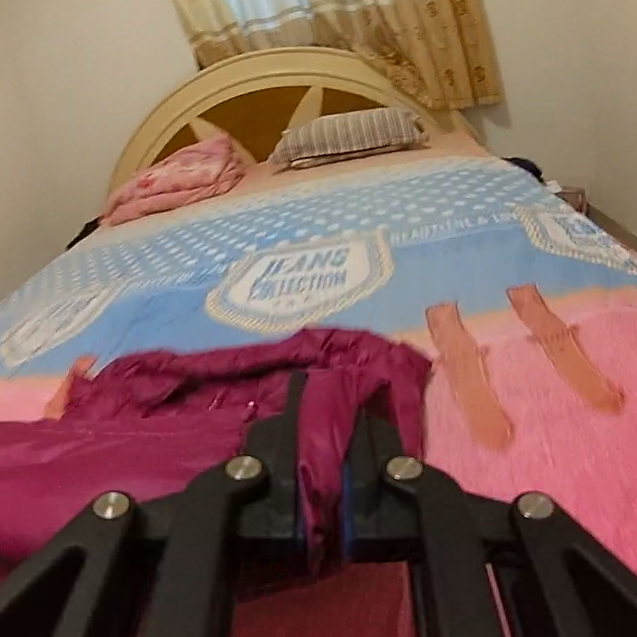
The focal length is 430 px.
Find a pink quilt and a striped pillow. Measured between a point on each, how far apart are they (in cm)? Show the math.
Pink quilt: at (205, 170), depth ≈ 165.1 cm
Striped pillow: at (368, 132), depth ≈ 161.0 cm
Difference across the image ≈ 66.4 cm
Depth difference = 165.1 - 161.0 = 4.1 cm
Total distance = sqrt(difference across the image^2 + depth difference^2) = sqrt(66.4^2 + 4.1^2) = 66.5 cm
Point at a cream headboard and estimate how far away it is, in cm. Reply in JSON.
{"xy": [255, 94], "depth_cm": 186.0}
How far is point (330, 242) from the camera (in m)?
0.898
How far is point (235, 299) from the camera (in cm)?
74.8
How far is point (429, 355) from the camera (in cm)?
49.5
